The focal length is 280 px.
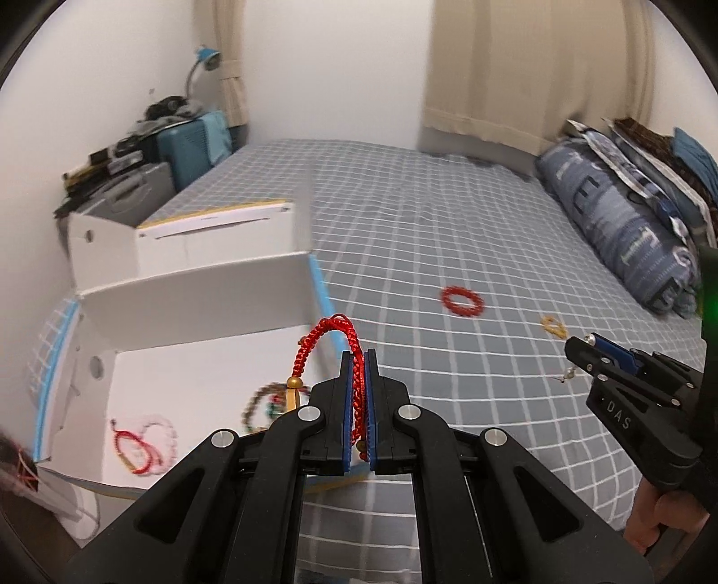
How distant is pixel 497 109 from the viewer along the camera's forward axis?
0.81 meters

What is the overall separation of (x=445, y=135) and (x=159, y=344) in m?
1.28

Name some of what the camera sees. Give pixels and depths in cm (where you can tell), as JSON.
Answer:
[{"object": "blue case", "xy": [193, 144], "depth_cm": 84.1}, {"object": "red braided cord bracelet", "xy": [323, 342]}]

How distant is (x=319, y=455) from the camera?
6.2cm

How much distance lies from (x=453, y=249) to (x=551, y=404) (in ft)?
1.32

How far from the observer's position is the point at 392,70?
2.912 feet

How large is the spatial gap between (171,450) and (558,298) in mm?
717

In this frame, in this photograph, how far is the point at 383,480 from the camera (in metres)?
0.23

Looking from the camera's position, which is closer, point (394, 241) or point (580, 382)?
point (580, 382)

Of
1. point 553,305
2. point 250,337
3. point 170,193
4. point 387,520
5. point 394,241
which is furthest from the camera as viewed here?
point 170,193

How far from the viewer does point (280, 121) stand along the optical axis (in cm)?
110.4

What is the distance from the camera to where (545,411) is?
0.29 m

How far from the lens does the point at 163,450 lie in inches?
8.72

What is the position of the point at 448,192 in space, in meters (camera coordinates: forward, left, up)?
(0.886, -0.323, 0.358)

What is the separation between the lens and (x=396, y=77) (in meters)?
0.91

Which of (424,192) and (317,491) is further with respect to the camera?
(424,192)

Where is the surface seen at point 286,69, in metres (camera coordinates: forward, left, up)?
(0.920, 0.318, 1.026)

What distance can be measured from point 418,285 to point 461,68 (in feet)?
3.24
